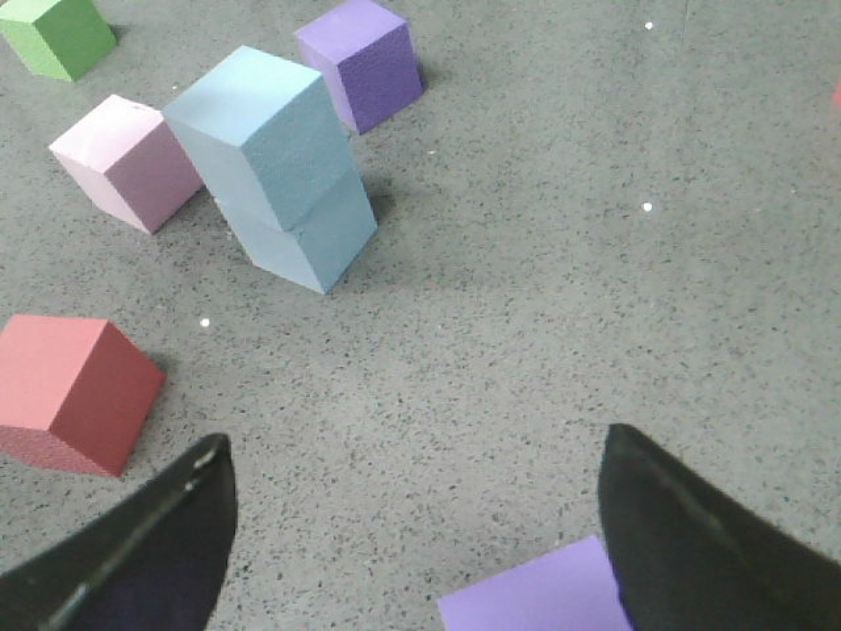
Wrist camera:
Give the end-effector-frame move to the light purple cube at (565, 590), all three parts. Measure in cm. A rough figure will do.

Right by 5 cm / down by 10 cm / forward by 8 cm.

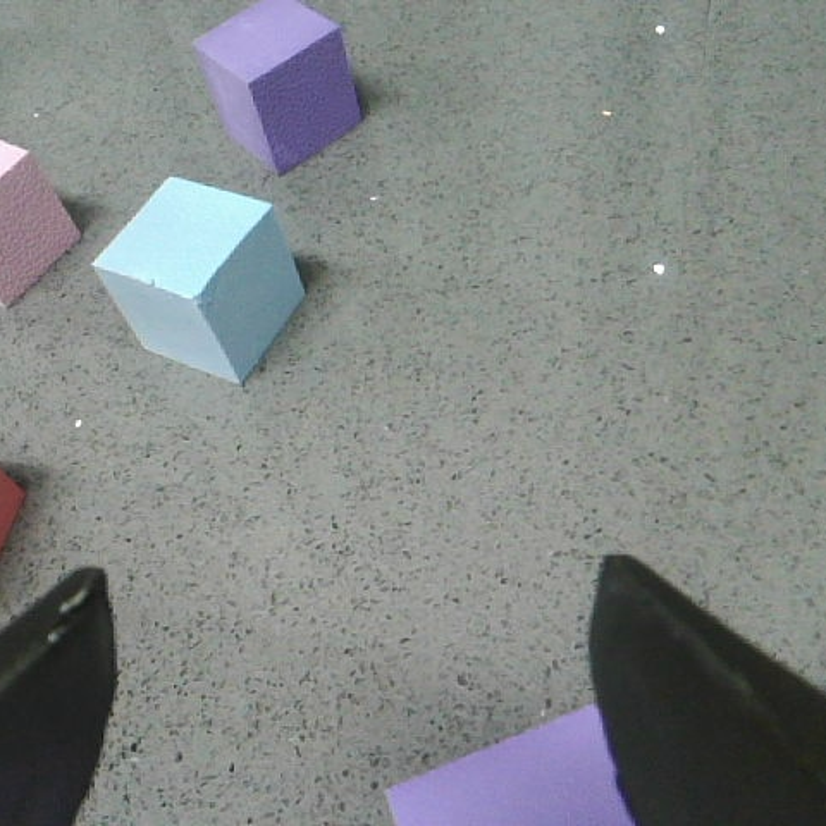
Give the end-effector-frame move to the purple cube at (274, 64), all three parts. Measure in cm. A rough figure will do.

Left by 4 cm / up by 8 cm / forward by 36 cm.

